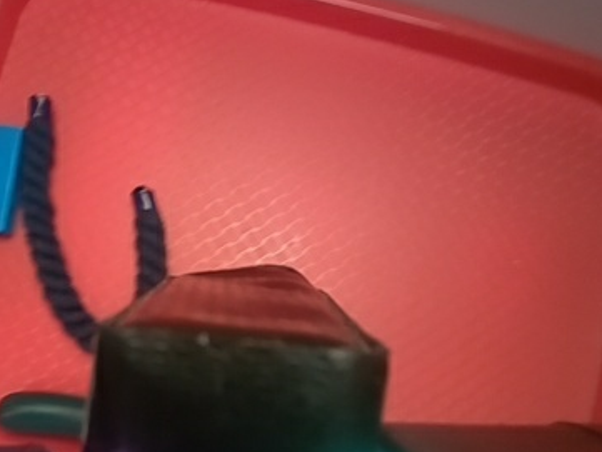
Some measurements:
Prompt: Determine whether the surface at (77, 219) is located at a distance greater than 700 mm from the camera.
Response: No

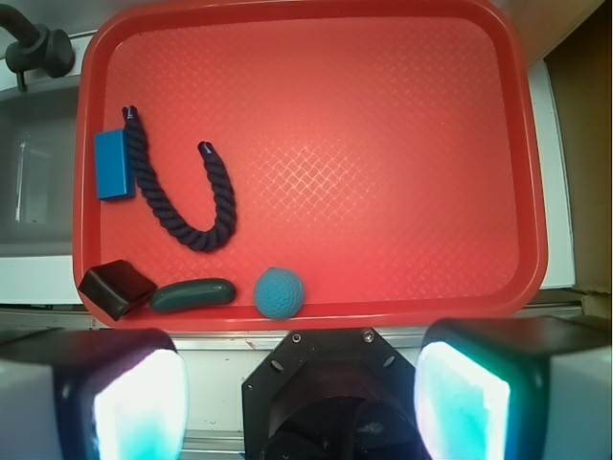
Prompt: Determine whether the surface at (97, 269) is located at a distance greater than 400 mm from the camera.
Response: No

